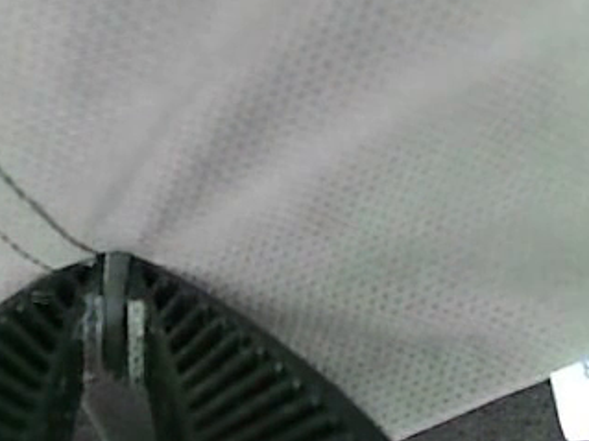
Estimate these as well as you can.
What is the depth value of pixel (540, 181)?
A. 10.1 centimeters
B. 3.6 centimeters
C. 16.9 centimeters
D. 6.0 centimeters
C
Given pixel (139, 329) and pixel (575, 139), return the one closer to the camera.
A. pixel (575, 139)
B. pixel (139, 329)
B
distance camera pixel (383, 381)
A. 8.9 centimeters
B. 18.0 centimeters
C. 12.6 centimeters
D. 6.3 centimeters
B
